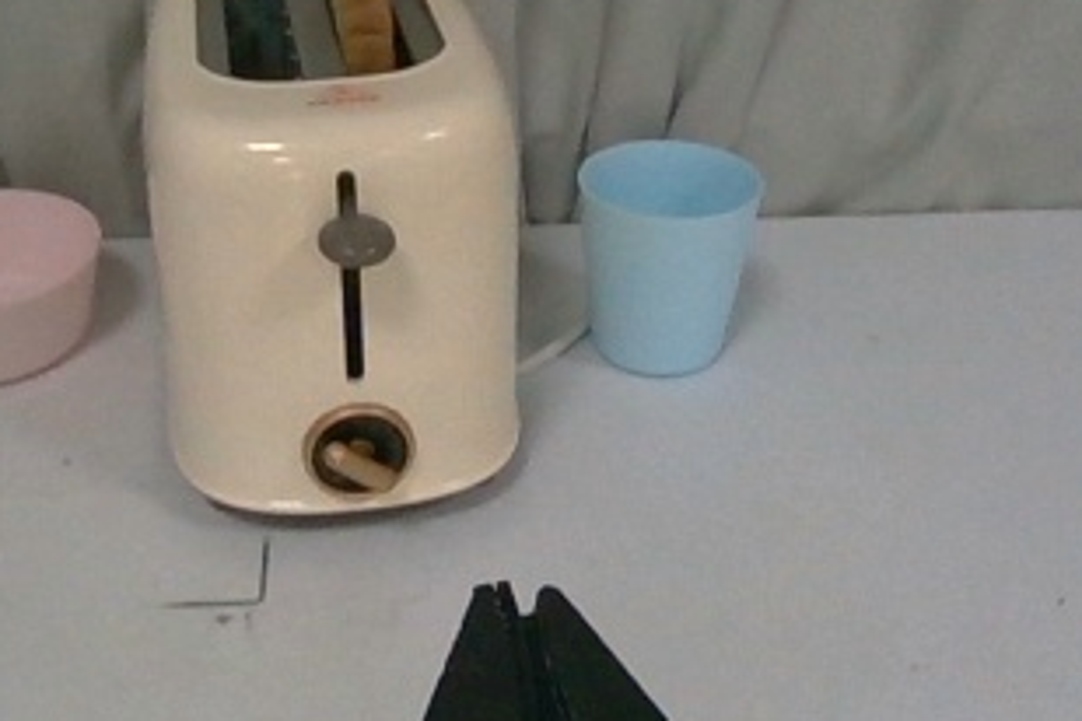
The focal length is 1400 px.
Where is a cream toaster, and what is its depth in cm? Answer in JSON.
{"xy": [334, 211], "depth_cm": 45.2}
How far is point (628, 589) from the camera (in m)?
0.492
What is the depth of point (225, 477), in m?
0.504
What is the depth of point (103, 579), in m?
0.502
